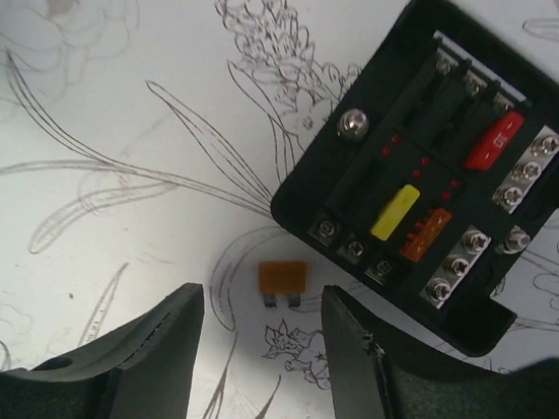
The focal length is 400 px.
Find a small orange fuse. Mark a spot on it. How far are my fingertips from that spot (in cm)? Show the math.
Where the fingertips would meet: at (252, 294), depth ≈ 14.9 cm
Small orange fuse: at (279, 276), depth ≈ 16.0 cm
Forward = object depth - fingertip depth = 16.0 - 14.9 = 1.1 cm
Right of the fingertips ≈ 1.0 cm
Down from the fingertips ≈ -0.6 cm
Total distance = √(forward² + right² + down²) = √(1.1² + 1.0² + (-0.6)²) = 1.6 cm
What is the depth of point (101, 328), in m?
0.165
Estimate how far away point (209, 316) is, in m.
0.164
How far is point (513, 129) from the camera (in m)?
0.123
